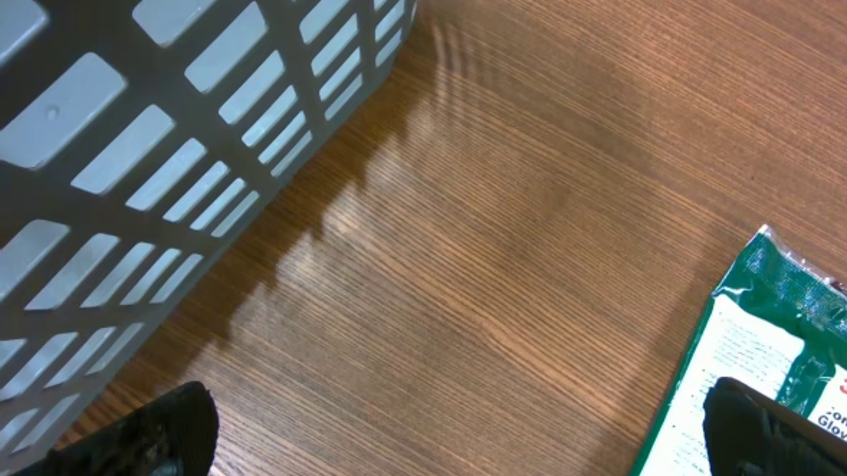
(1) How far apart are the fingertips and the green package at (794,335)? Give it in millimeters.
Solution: 246
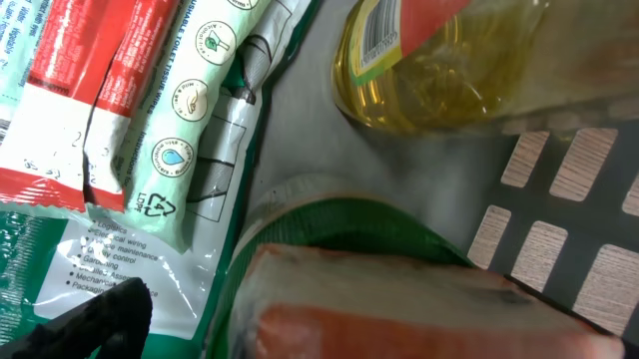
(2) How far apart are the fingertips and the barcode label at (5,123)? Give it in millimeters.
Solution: 97
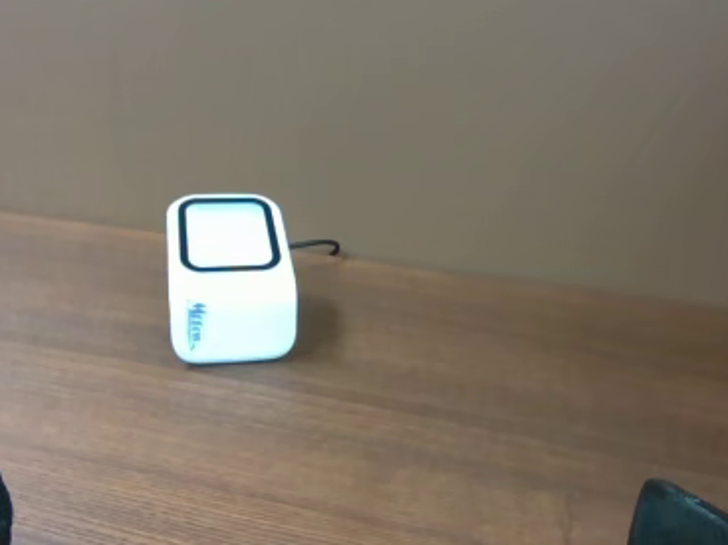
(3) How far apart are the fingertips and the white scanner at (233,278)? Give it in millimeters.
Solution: 360
